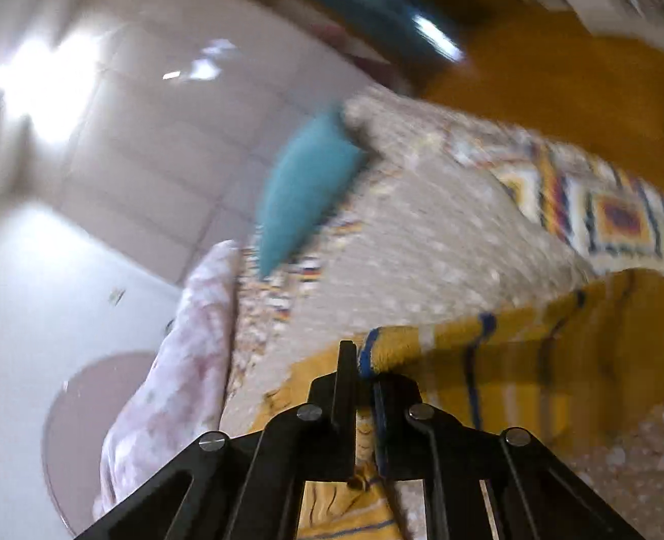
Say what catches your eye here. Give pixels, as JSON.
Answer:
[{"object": "yellow striped sleeve", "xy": [489, 350]}]

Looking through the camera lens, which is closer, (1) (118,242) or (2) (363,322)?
(2) (363,322)

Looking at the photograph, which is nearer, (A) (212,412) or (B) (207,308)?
(A) (212,412)

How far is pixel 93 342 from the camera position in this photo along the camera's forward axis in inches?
61.35

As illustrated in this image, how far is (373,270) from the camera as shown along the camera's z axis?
44.4cm

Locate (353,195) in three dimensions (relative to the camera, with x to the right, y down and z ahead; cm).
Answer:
(4.4, -15.8, 65.0)

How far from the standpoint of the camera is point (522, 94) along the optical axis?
1.030m

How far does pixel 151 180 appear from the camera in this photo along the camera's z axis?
1.922m

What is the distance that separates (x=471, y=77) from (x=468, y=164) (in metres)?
1.603

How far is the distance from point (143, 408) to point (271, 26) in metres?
2.038

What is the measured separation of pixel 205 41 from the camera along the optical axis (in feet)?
4.794

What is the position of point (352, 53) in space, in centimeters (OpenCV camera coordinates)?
(11.6, -158.9, 189.7)

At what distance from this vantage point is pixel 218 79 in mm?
1624

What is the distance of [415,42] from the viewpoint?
225.4 cm

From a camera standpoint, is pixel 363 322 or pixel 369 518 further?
pixel 363 322

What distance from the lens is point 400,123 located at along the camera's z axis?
2.024 feet

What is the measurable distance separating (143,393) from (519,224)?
994 millimetres

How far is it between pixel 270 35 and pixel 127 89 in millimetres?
1035
